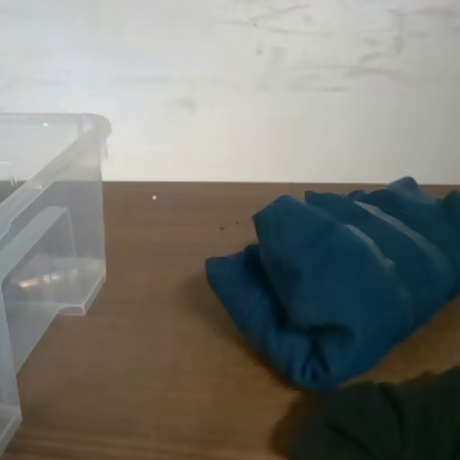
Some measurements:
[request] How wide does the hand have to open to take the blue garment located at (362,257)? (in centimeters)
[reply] 11.5 cm
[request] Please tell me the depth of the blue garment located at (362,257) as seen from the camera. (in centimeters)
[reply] 30.5 cm
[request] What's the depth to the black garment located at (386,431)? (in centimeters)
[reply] 25.6 cm
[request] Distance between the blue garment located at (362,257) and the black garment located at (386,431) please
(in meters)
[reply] 0.101 m
